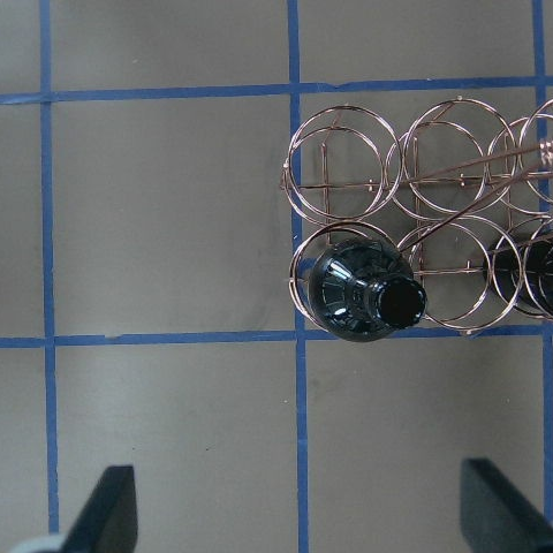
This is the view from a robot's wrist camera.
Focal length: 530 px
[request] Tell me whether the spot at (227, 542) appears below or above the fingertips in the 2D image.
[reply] In the 2D image, the spot at (227, 542) is below the fingertips.
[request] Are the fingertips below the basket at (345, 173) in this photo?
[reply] Yes.
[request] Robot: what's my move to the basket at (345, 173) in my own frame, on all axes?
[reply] The move is 0.074 metres to the right, 0.124 metres up and 0.366 metres forward.
